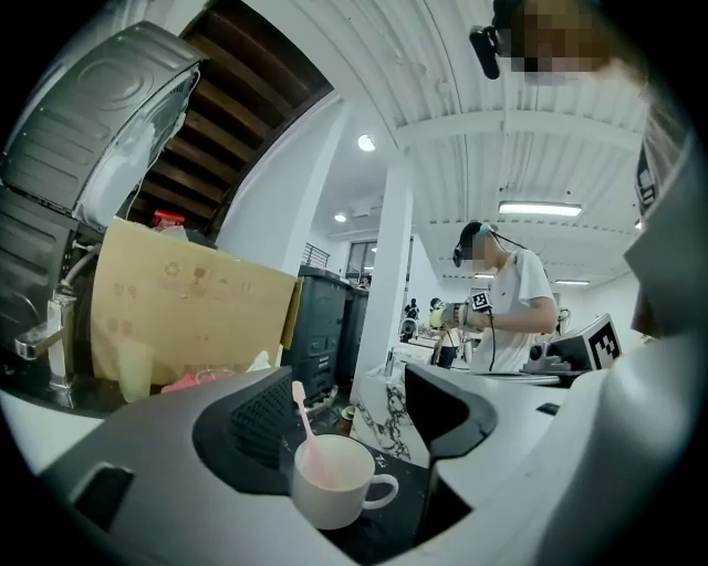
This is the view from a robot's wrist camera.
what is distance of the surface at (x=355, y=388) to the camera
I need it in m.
About 1.257m.
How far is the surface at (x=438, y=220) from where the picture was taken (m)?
About 2.687m.
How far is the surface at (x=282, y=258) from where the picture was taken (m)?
About 0.699m.
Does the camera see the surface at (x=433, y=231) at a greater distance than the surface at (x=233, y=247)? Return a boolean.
True
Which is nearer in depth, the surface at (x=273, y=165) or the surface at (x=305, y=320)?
The surface at (x=305, y=320).
